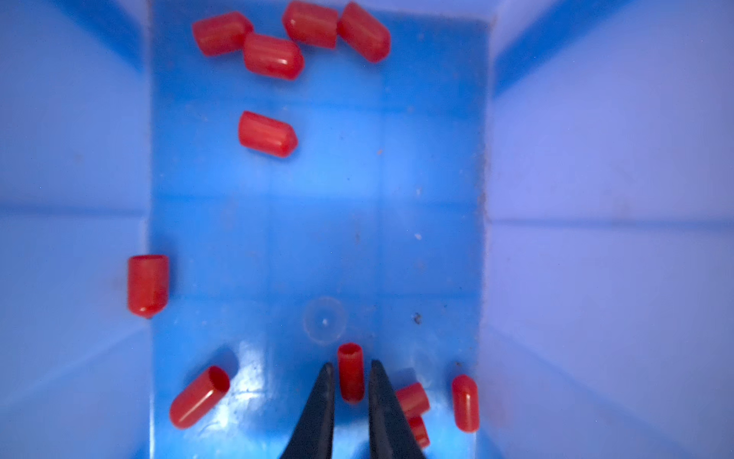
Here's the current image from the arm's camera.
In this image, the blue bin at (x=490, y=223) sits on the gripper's right.
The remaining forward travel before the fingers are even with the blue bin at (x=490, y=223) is 27 mm.
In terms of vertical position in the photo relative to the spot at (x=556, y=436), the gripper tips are further up.
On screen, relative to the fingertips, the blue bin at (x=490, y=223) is higher.
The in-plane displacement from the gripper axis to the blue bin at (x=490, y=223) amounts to 51 mm to the right and 45 mm up.
